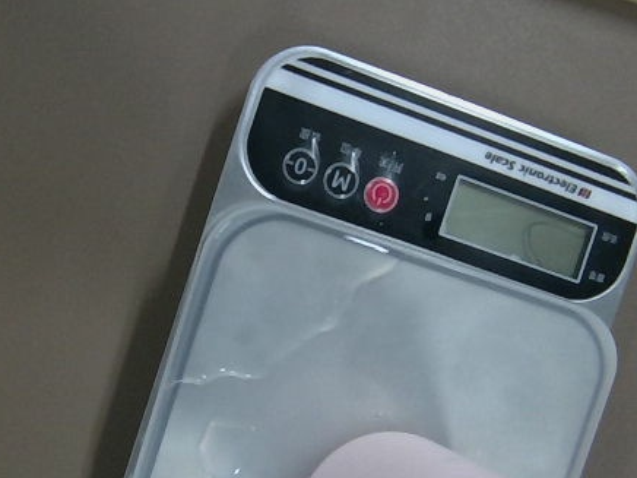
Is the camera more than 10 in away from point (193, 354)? Nope.
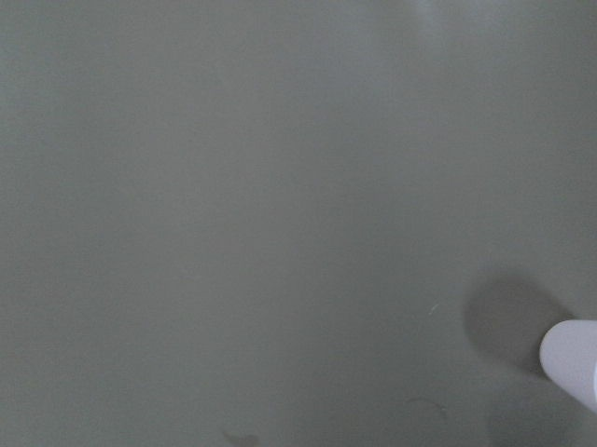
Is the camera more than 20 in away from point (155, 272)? Nope.
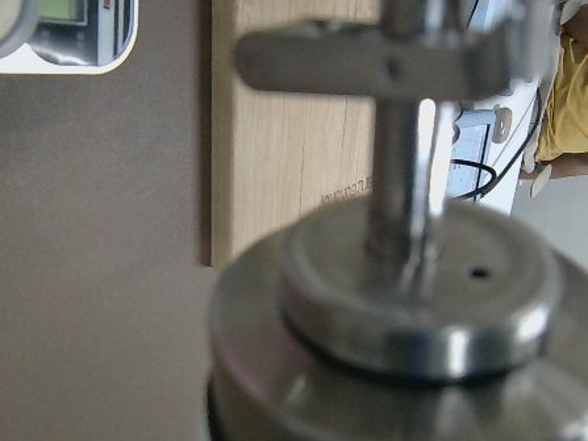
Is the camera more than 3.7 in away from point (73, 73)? Yep.
